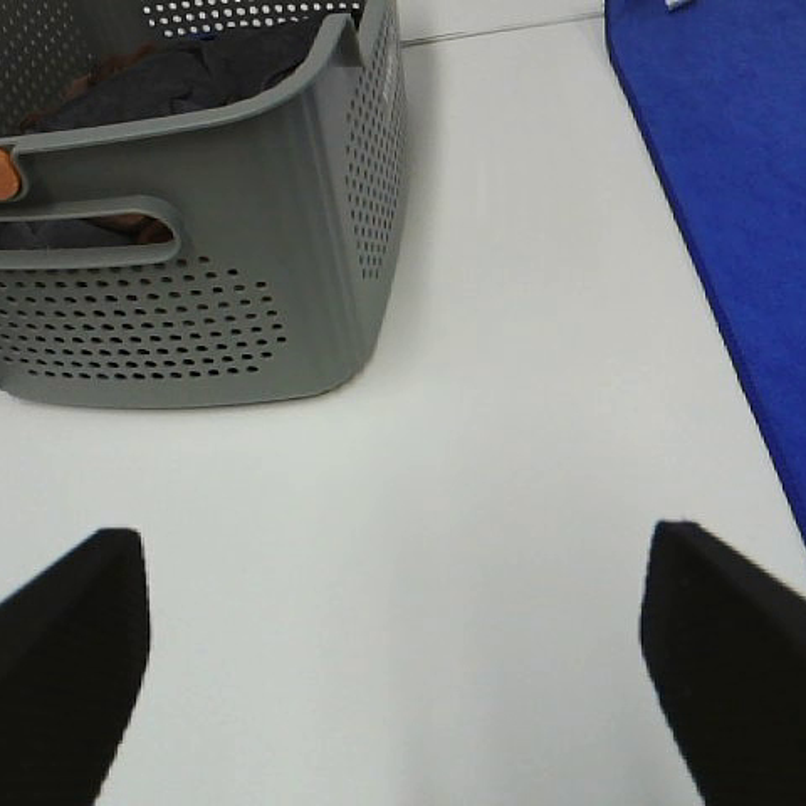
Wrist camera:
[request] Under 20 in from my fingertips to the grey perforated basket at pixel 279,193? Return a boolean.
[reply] true
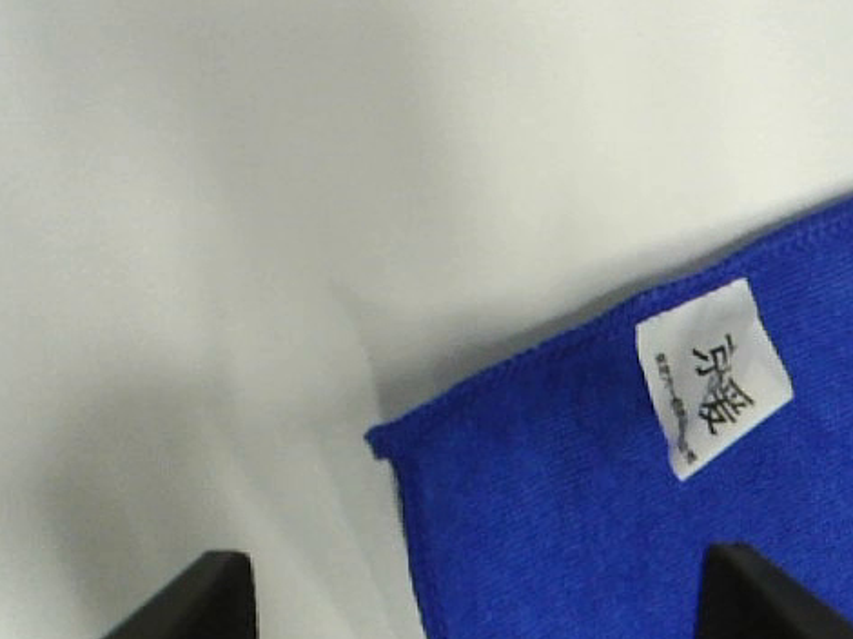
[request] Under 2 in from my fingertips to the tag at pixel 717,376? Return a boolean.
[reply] false
